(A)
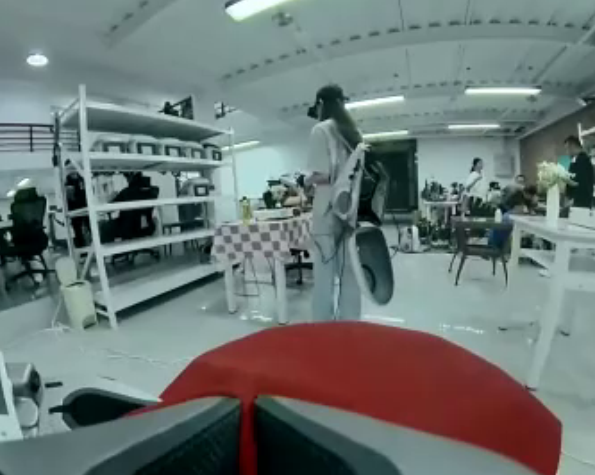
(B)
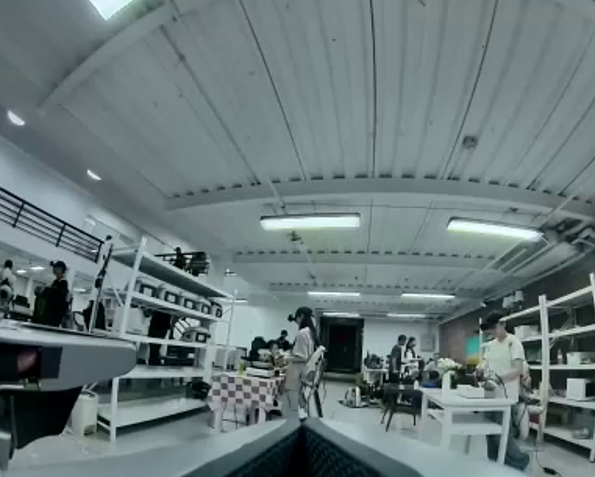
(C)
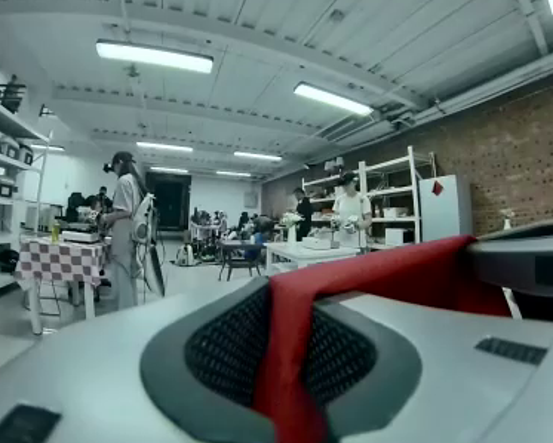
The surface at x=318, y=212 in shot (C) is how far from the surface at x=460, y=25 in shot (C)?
4.3 m

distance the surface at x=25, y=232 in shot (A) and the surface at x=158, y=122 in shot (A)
2.2 m

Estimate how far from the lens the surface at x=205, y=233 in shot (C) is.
5.0 m

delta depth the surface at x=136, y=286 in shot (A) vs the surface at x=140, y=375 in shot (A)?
1.1 m

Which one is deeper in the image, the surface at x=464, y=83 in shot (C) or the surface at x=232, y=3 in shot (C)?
The surface at x=464, y=83 in shot (C)

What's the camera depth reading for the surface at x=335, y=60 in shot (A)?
3.3 m

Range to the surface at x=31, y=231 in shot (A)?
2.3 m

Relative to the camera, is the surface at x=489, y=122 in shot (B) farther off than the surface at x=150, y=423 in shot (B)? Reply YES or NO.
NO

